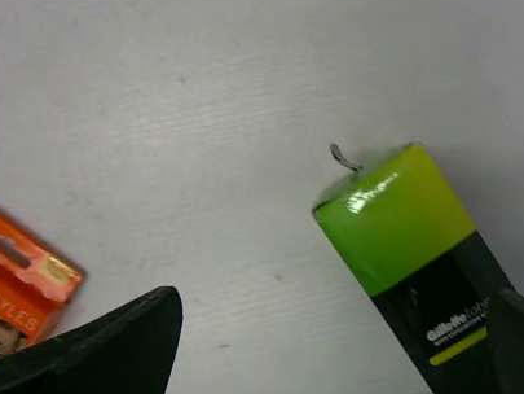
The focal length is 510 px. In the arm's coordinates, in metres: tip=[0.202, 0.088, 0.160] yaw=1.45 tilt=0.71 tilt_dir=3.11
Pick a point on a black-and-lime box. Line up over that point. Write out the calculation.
Black-and-lime box: pixel (392, 217)
Going straight down, the gripper lands at: (337, 249)
Offset right in the picture ≈ 0.022 m
Offset up in the picture ≈ 0.014 m
Picture right, in the arm's axes = (cos(yaw), sin(yaw)) = (cos(1.45), sin(1.45)) = (0.121, 0.993)
Picture up, in the arm's axes = (-sin(yaw), cos(yaw)) = (-0.993, 0.121)
Move = offset right × picture right + offset up × picture up = 0.022 × (0.121, 0.993) + 0.014 × (-0.993, 0.121) = (-0.011, 0.024) m
Goal = tip + move = (0.202, 0.088) + (-0.011, 0.024) = (0.191, 0.112) m
Distance to move = √((-0.011)² + 0.024²) = 0.026 m
Lined up already (within 0.02 m)? 0.026 ≥ 0.02, so no
